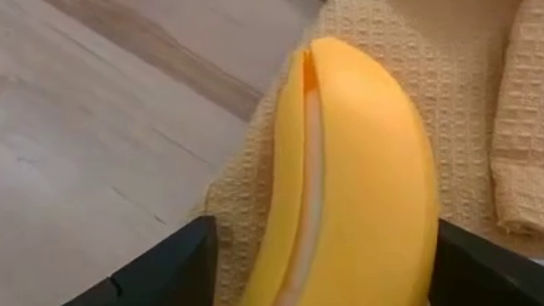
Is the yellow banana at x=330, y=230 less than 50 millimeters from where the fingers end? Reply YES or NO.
YES
